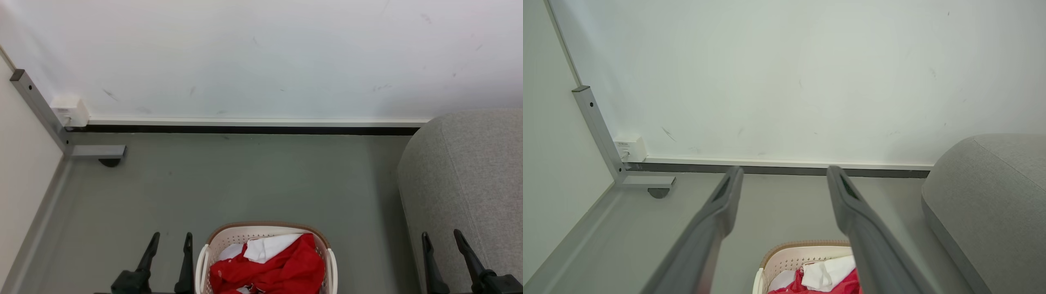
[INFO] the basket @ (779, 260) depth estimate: 443 mm.
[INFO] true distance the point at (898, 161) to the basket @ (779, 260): 674 mm.
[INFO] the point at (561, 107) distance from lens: 477 mm.
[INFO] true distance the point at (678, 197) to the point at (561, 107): 411 mm.
